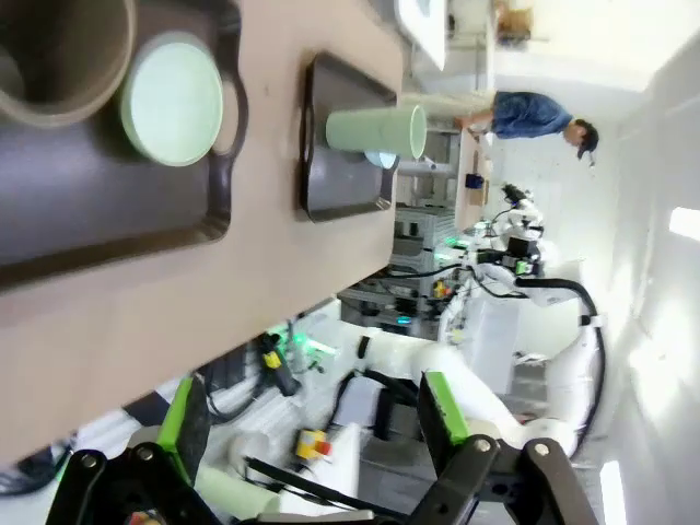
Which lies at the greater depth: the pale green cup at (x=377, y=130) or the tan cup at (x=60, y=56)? the pale green cup
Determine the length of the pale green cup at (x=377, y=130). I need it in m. Approximately 0.177 m.
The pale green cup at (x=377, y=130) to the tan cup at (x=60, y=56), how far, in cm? Around 49.4 cm, point to point.
